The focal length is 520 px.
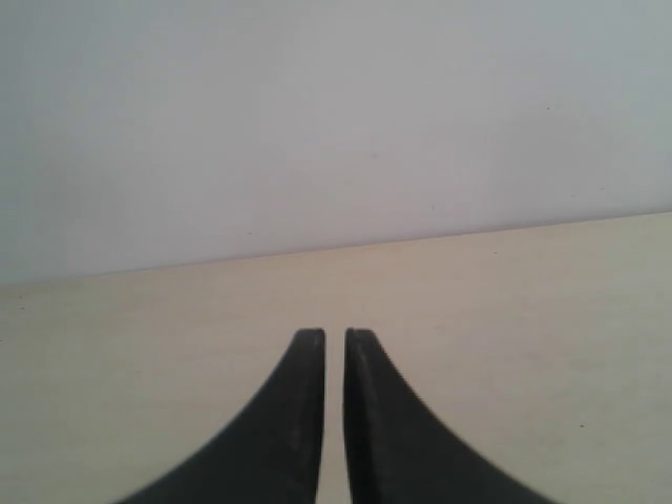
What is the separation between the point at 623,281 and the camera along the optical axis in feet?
1.910

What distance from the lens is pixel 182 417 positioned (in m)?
0.427

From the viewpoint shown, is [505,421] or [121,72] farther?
[121,72]

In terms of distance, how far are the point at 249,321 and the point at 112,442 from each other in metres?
0.180

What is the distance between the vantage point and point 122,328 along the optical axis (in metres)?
0.559

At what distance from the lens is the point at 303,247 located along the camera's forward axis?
28.09 inches

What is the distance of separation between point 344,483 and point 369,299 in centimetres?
24.5

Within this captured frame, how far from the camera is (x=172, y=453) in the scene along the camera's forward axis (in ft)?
1.289

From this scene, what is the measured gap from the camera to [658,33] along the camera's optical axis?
655mm

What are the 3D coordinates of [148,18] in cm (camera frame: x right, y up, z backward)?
(-20.3, 23.0, -57.0)

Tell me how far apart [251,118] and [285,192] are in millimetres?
105

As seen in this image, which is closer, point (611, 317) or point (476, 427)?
point (476, 427)

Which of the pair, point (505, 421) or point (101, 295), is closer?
point (505, 421)

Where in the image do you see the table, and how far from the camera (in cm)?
[526, 294], 56.9 cm

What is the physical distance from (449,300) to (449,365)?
114 millimetres

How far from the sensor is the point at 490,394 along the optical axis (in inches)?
16.86

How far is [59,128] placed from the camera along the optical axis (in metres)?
0.605

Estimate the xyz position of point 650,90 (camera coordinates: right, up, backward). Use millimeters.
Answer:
(416, 181, -686)
